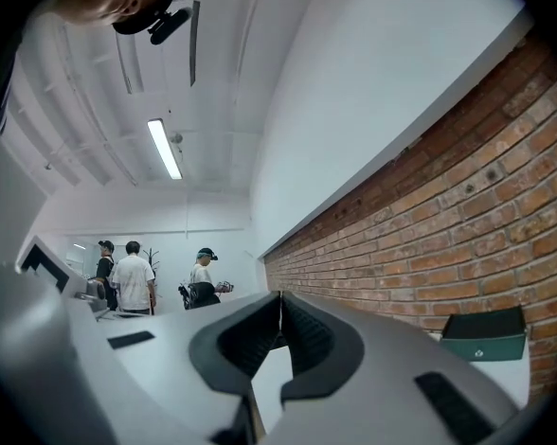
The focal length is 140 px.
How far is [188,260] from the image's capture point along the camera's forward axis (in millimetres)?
2759

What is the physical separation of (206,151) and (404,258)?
3.008m

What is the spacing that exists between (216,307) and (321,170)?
0.807 m

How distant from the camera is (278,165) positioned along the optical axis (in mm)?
1434

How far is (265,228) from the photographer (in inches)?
80.99

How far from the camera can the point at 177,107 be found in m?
1.445

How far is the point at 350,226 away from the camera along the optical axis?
0.752 m

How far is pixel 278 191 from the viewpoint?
1.458m

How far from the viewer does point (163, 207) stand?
9.641ft

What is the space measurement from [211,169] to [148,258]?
2391mm

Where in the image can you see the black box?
[487,334]

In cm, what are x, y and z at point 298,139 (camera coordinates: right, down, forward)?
(15.3, -62.9, 99.1)

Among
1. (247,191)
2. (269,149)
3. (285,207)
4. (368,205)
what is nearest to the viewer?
(368,205)

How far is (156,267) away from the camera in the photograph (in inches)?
97.42

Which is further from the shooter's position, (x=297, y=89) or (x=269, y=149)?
(x=269, y=149)

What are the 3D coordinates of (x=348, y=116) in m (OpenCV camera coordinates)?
(0.312, -0.475, 0.519)

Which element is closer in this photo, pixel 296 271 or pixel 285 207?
pixel 285 207

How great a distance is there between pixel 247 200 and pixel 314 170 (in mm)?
3024
